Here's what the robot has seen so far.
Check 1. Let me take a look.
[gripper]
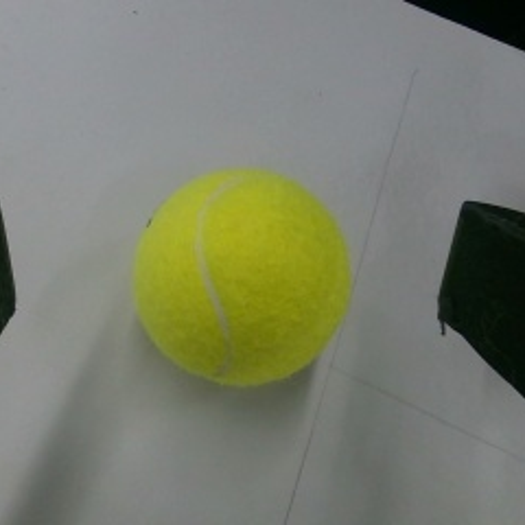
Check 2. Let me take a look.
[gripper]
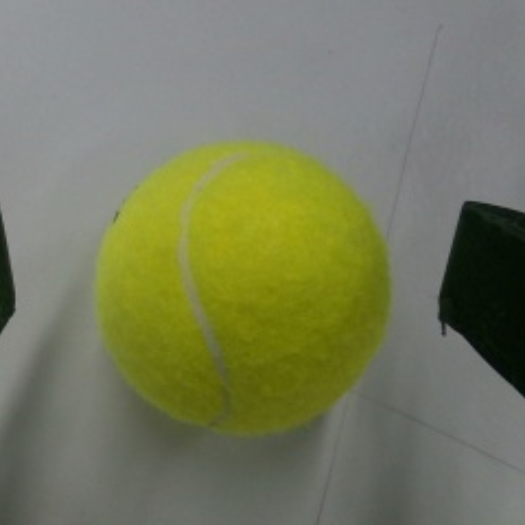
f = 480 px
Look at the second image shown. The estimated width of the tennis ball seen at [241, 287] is fifty-nine millimetres.
